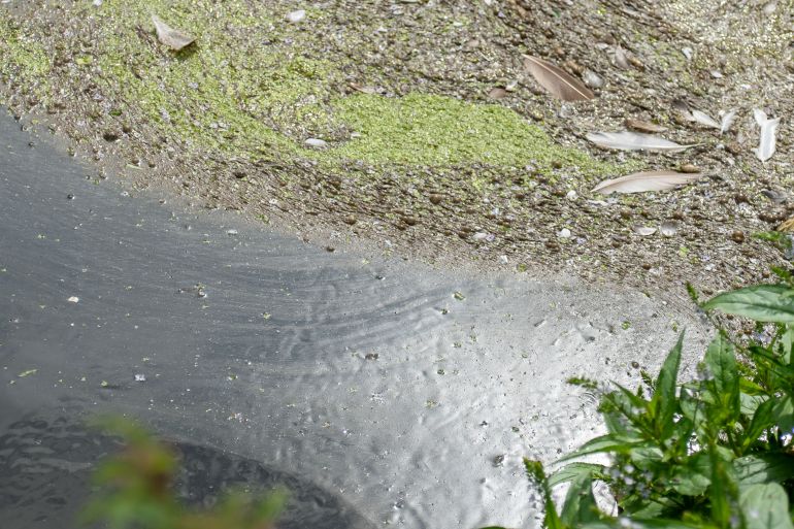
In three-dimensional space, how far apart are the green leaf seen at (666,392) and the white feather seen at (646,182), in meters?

0.498 meters

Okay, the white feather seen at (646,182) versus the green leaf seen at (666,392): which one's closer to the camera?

the green leaf

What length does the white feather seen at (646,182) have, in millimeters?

110 millimeters

